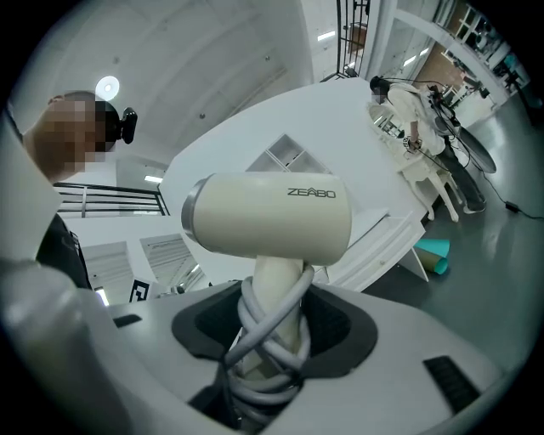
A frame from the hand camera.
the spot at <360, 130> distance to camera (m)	1.21
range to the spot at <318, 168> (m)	1.31
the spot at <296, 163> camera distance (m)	1.31
